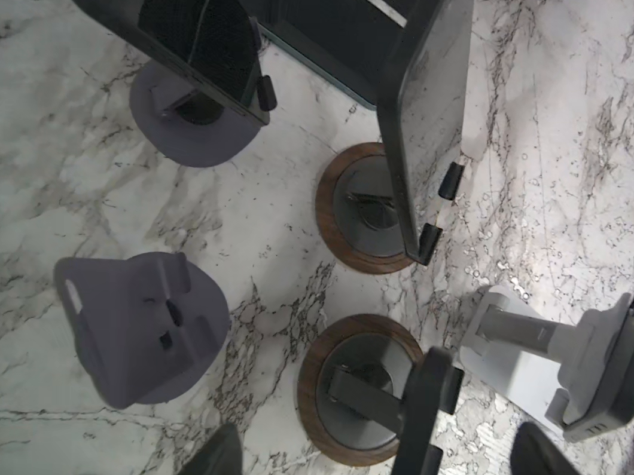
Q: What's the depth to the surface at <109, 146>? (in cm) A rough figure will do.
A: 28
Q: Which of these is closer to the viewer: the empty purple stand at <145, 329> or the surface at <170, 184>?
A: empty purple stand at <145, 329>
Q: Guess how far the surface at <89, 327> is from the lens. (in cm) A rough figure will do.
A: 16
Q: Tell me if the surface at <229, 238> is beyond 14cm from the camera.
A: Yep.
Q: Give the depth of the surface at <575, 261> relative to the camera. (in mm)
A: 318
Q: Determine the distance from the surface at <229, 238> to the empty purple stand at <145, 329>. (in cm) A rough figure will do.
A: 9
